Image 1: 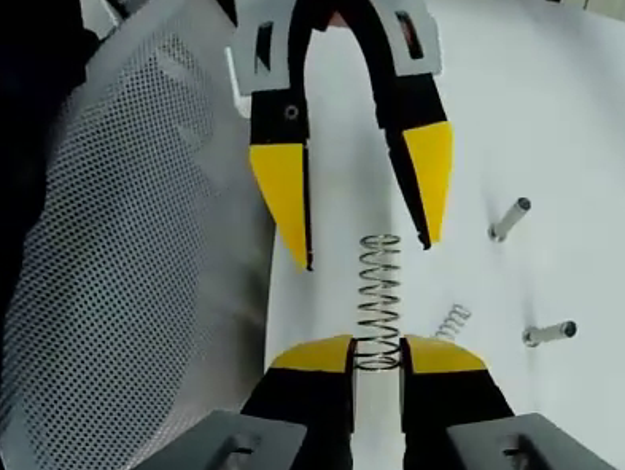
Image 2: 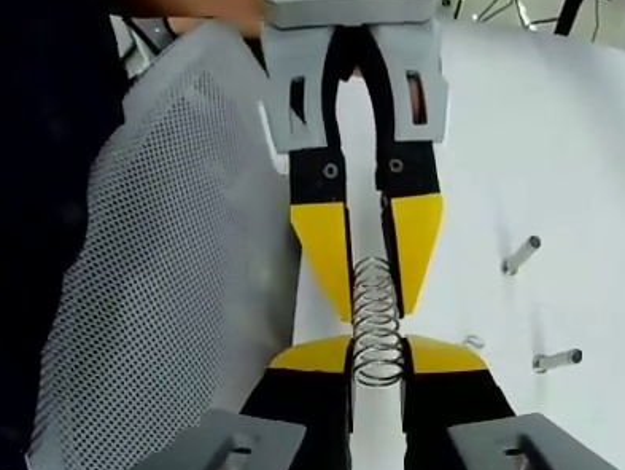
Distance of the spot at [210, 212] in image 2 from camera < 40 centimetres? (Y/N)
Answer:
Y
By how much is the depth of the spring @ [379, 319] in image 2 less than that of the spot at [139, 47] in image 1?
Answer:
5.9 centimetres
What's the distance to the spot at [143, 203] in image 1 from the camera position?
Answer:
20.7 centimetres
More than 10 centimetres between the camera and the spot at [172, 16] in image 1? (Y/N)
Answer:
Y
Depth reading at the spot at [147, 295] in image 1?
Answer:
20.4 centimetres
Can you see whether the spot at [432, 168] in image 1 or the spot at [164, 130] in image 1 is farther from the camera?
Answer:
the spot at [164, 130] in image 1
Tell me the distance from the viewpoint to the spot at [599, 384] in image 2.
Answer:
19.5 centimetres
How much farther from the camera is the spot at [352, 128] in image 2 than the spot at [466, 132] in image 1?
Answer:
6.7 centimetres
